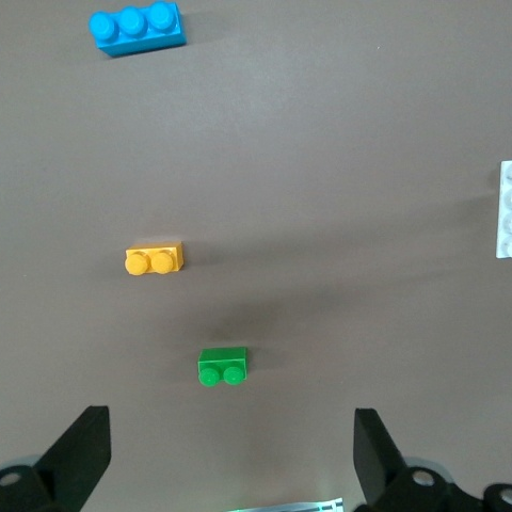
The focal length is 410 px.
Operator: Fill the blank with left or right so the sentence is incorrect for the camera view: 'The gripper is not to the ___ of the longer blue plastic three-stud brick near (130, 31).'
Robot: Right.
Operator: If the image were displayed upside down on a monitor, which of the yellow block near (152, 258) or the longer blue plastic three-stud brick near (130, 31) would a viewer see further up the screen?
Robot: The yellow block.
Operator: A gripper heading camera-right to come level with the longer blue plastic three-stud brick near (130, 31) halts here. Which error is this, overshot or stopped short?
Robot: Overshot.
